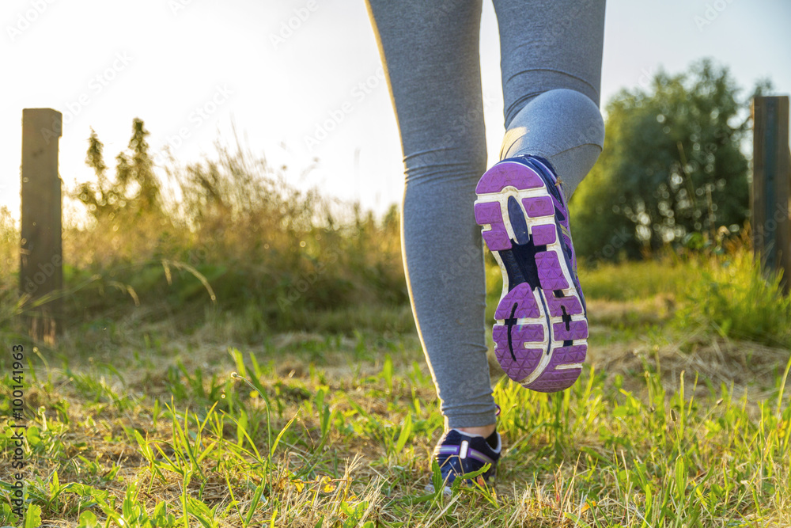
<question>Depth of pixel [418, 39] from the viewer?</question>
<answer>I'd estimate 117.2cm.</answer>
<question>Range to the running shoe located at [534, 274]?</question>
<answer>Approximately 95.1cm.</answer>
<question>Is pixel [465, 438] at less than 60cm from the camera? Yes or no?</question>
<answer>No</answer>
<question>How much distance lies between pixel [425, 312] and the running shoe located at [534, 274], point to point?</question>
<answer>Close to 27.2cm.</answer>
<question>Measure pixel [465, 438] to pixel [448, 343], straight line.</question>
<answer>That's roughly 14.9cm.</answer>
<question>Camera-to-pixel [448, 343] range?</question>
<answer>It's 116.3cm away.</answer>
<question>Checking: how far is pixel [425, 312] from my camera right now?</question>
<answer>Maybe 118.2cm.</answer>
